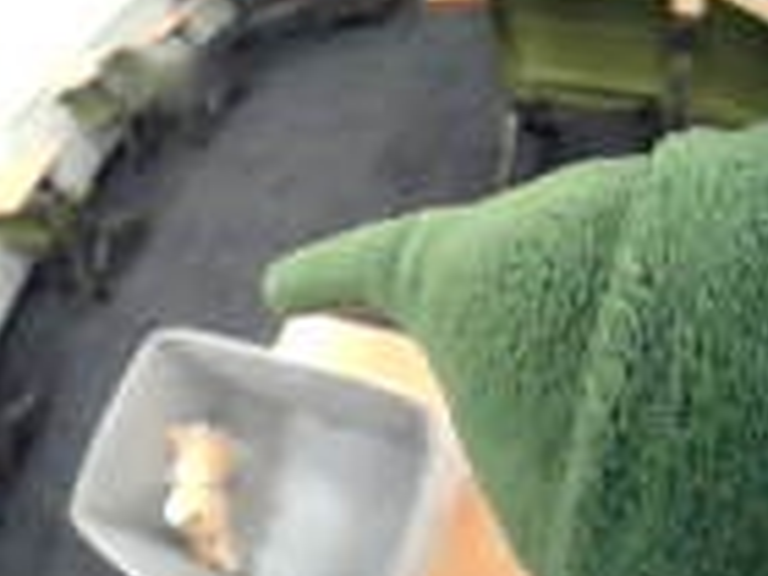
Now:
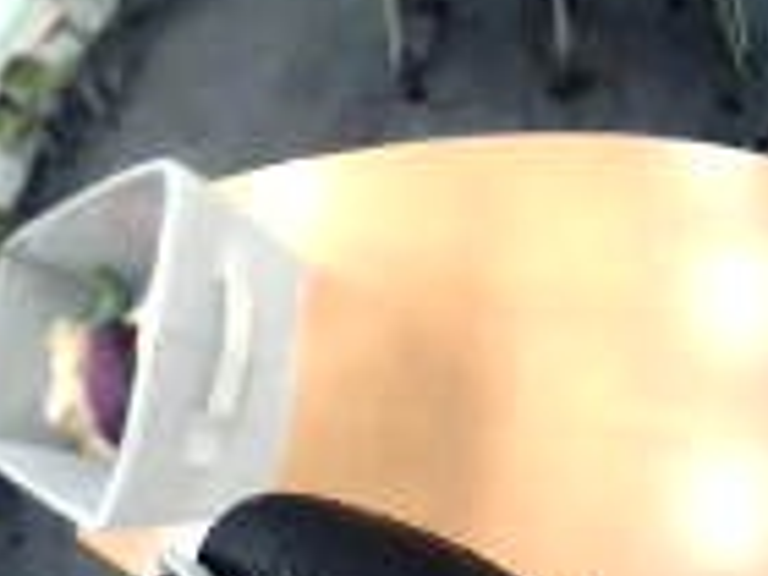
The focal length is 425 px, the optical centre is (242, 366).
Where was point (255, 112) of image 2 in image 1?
[345, 184]
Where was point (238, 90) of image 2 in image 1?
[333, 156]
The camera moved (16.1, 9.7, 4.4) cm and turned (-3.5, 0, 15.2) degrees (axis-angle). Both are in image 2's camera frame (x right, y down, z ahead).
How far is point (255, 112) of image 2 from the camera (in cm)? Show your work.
Match in image 1: (345, 184)
Lens distortion: too large to triangulate
Depth ≈ 168.6 cm
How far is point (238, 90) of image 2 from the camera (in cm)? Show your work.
Match in image 1: (333, 156)
Lens distortion: too large to triangulate
Depth ≈ 179.1 cm
